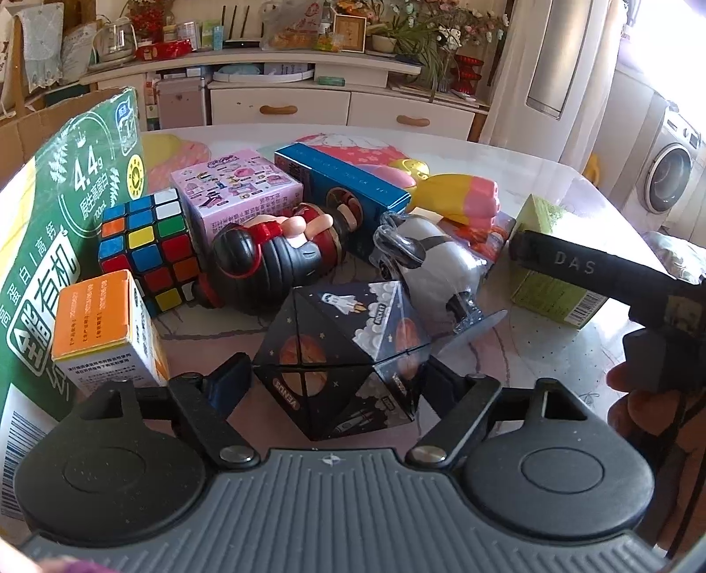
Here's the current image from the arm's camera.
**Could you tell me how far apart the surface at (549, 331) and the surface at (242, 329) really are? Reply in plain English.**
The real-world distance between the surface at (549, 331) and the surface at (242, 329) is approximately 20 cm.

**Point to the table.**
(552, 176)

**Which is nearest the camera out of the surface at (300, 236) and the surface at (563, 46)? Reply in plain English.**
For the surface at (300, 236) versus the surface at (563, 46), closer to the camera is the surface at (300, 236).

